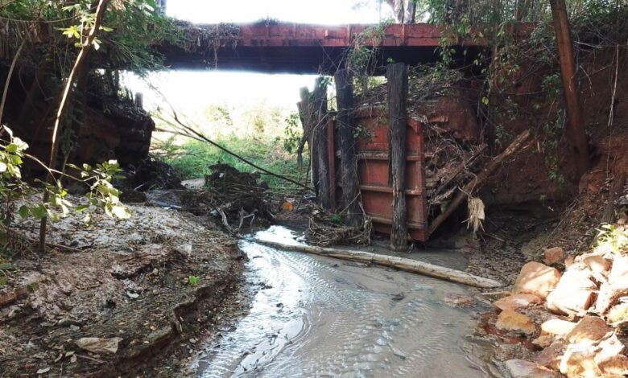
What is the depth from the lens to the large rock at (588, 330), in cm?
329.3
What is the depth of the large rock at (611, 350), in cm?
281.1
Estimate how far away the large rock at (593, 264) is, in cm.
410.5
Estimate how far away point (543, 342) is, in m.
3.54
